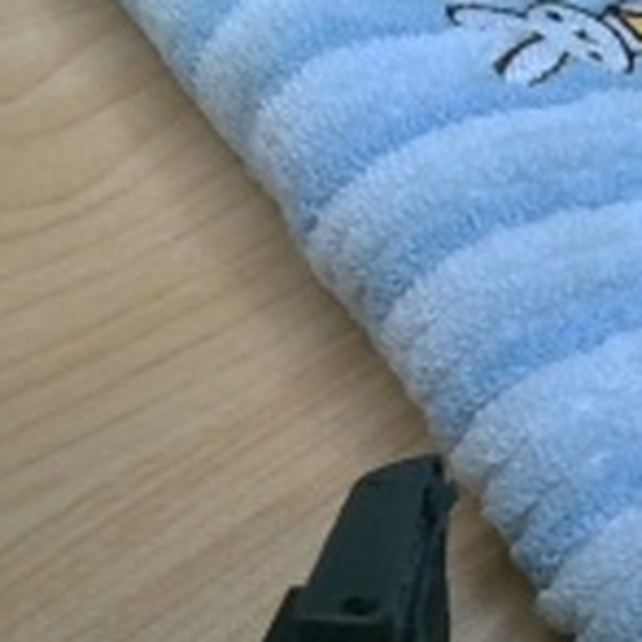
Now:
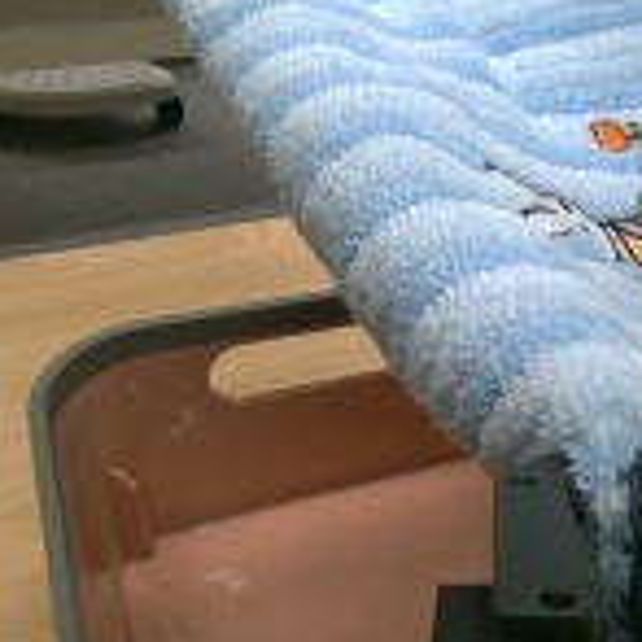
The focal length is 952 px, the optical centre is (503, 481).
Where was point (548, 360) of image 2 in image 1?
moved
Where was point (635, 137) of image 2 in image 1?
out of view
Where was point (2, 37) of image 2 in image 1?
out of view
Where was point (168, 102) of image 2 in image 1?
out of view
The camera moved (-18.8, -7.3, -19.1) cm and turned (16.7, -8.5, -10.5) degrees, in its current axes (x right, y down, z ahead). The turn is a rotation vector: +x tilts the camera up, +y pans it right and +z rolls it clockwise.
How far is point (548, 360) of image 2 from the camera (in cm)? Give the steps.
Same point in image 1: it moved, so can't triangulate
Depth ≈ 11.8 cm
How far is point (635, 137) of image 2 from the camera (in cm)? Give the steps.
Same point in image 1: out of view, so can't triangulate
Depth ≈ 18.8 cm
